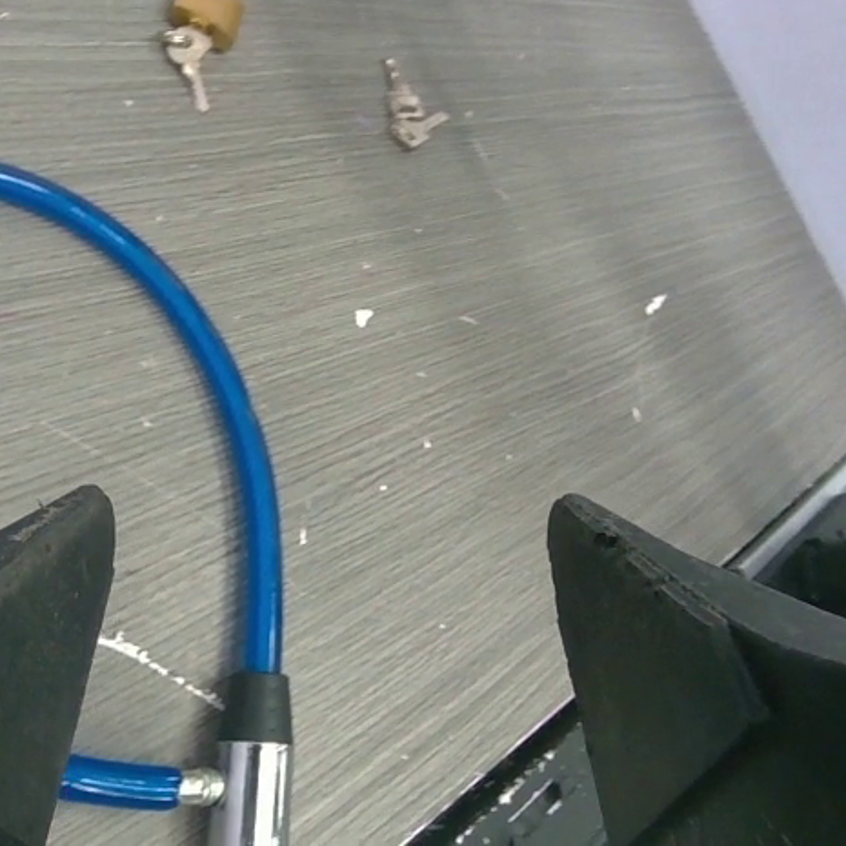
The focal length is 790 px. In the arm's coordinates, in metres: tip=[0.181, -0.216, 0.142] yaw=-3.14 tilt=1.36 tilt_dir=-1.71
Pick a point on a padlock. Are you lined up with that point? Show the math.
Padlock: at (204, 8)
Where the gripper would land if lowered vertically: (108, 619)
Offset right in the picture ~ 0.000 m
Offset up in the picture ~ 0.258 m
Picture right, in the arm's axes = (cos(yaw), sin(yaw)) = (cos(-3.14), sin(-3.14)) = (-1.000, -0.002)
Picture up, in the arm's axes = (-sin(yaw), cos(yaw)) = (0.002, -1.000)
Move = offset right * picture right + offset up * picture up = 0.000 * (-1.000, -0.002) + 0.258 * (0.002, -1.000) = (0.001, -0.258) m
Goal = tip + move = (0.181, -0.216) + (0.001, -0.258) = (0.182, -0.474) m
Distance to move = sqrt(0.001**2 + (-0.258)**2) = 0.258 m
Lined up (within 0.02 m)? 0.258 >= 0.02, so no
